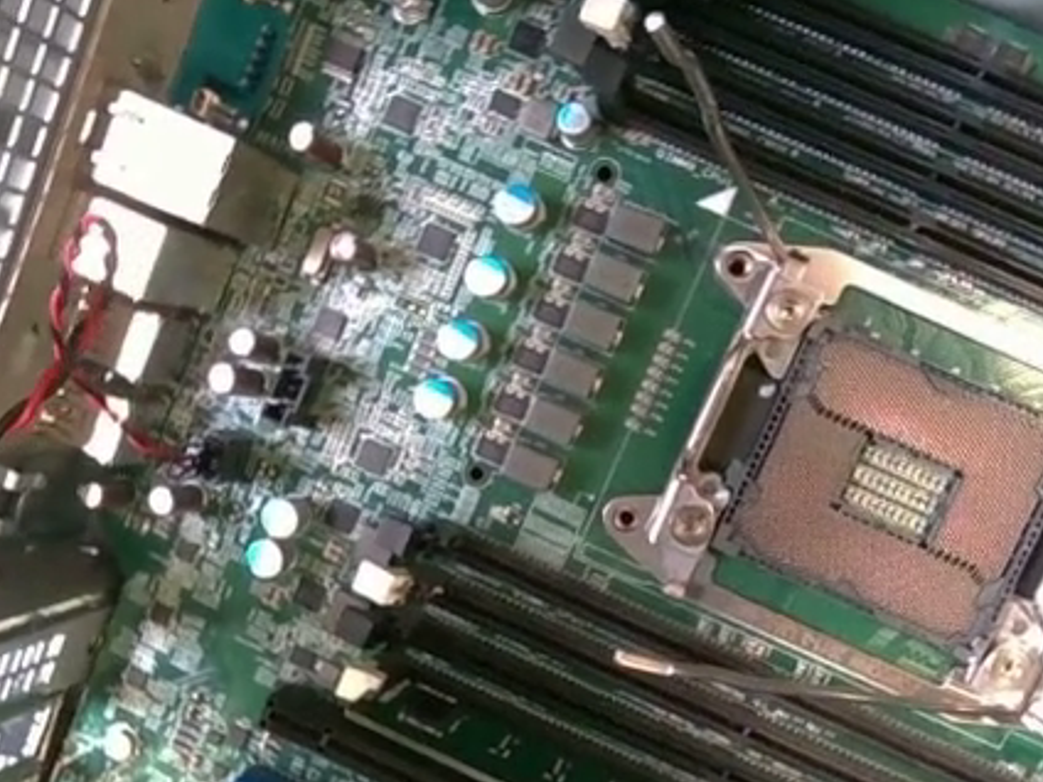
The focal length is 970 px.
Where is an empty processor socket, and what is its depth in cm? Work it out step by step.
Location: (896, 483)
Edge pixels: (764, 429), (1032, 545)
Size in the image = √((1032 - 764)² + (545 - 429)²) = 292 px
True size ≈ 5.8 cm
Depth = focal length · true size / size in the image = 970 · 5.8 / 292 = 19.3 cm
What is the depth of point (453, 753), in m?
0.178
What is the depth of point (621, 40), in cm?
17.8
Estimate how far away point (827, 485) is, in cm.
19.6
